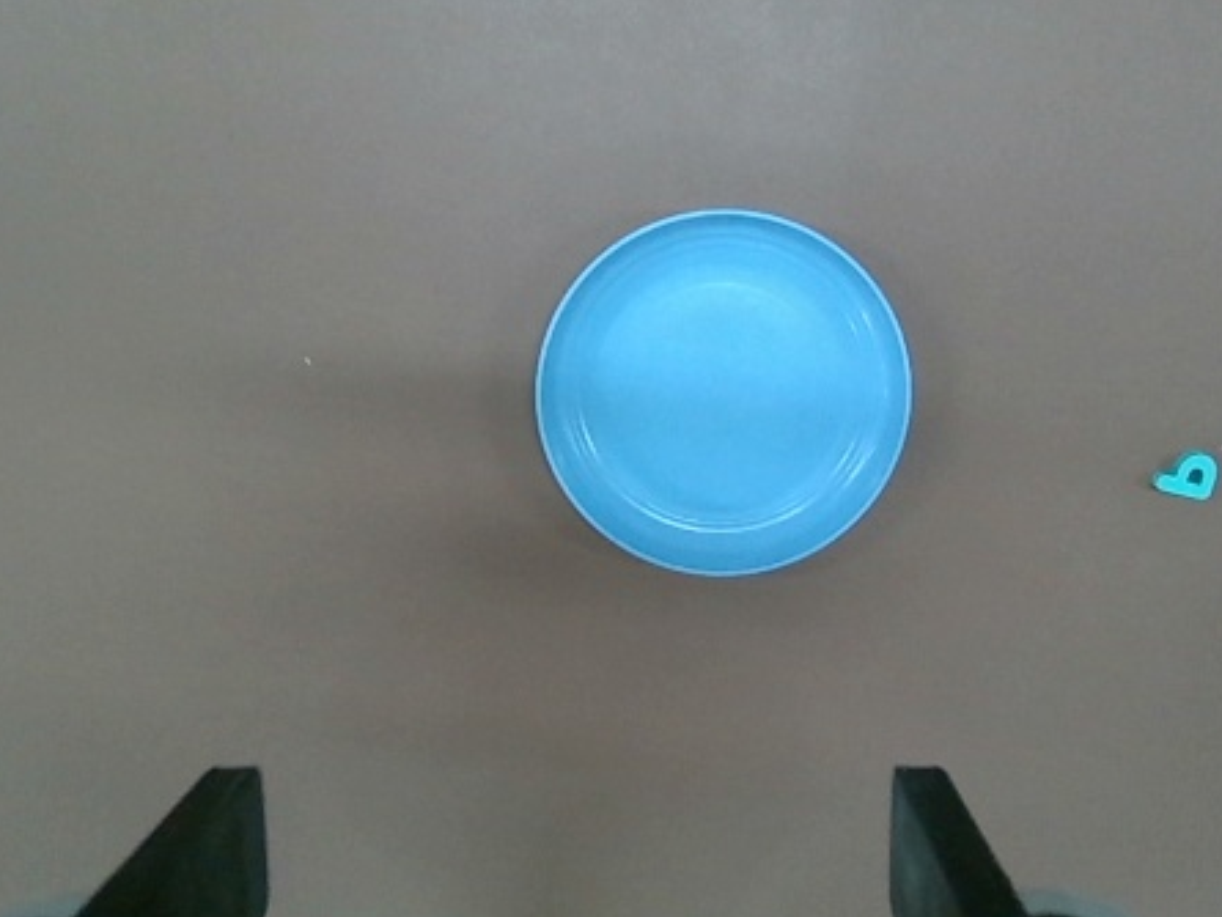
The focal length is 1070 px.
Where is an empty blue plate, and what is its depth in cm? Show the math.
Position in the image: (720, 391)
Edges: (536, 392), (913, 392)
Apparent size = 913 − 536 = 377 px
Physical size ≈ 19.8 cm
Depth = focal length × physical size / apparent size = 1070 × 19.8 / 377 = 56.2 cm
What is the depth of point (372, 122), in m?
0.554
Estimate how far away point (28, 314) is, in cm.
57.3
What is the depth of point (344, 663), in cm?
61.2
